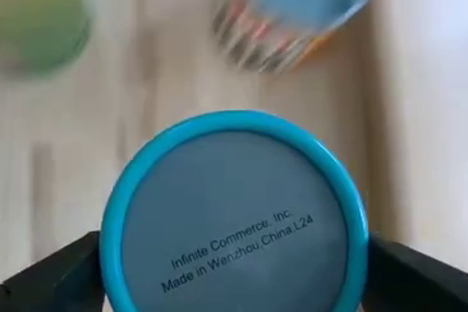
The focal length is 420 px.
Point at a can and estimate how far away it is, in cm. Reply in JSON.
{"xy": [234, 237], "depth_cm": 9.5}
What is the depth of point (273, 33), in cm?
18.8
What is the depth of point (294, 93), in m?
0.240
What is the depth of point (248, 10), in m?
0.188
